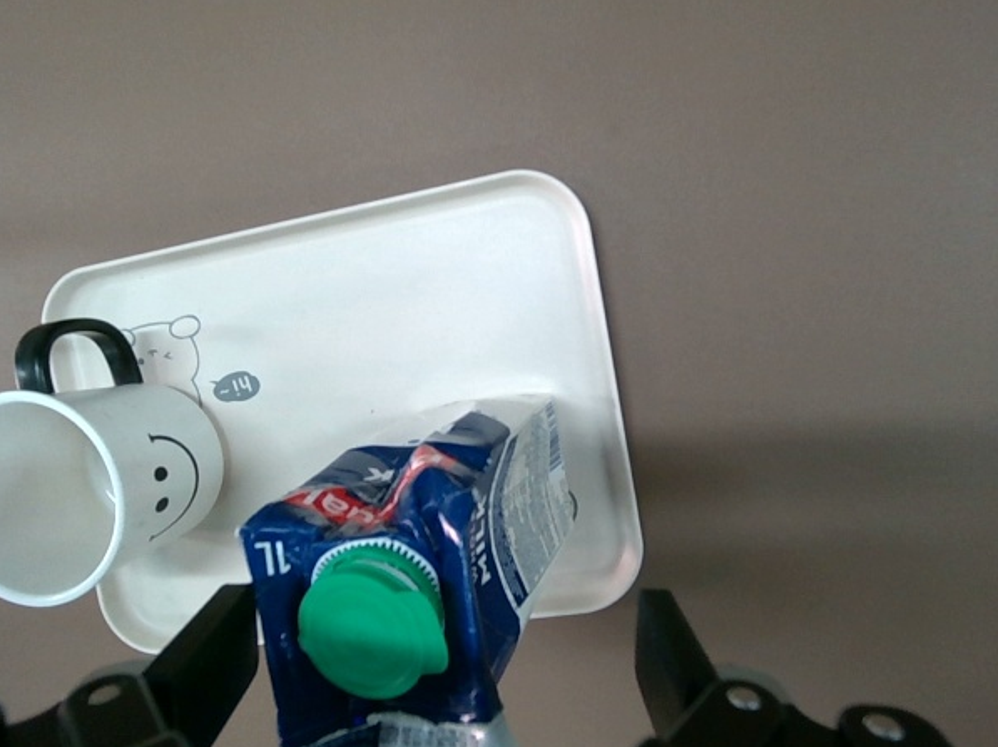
In its own camera frame, must the tool tip rise or drop to point straight at the milk seen at 458,518?
Answer:
up
Find the depth of the milk seen at 458,518. Give it in centimeters. Number only.
Answer:
14.8
How far should you strafe to line up with the milk seen at 458,518? Give it in centimeters. Number only. Count right as positive.
Answer:
0.2
You're trying to reach the cup seen at 82,493. Move left or right?
Answer:
left
what is distance of the cup seen at 82,493 to the camera
Give it in centimeters. Number only.
Answer:
35.1
